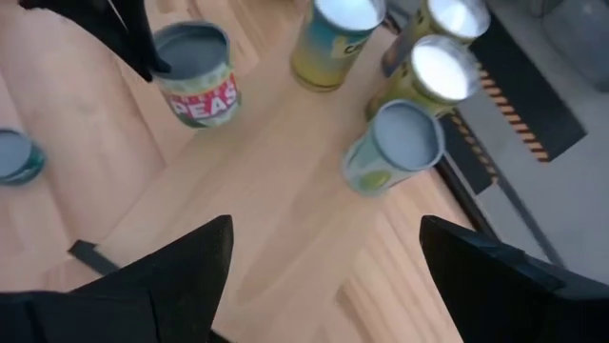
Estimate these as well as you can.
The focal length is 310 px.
Q: Work out how far the gripper fingertips are from the teal can at column 22, row 155. Answer in millimeters. No need to be exact.
A: 434
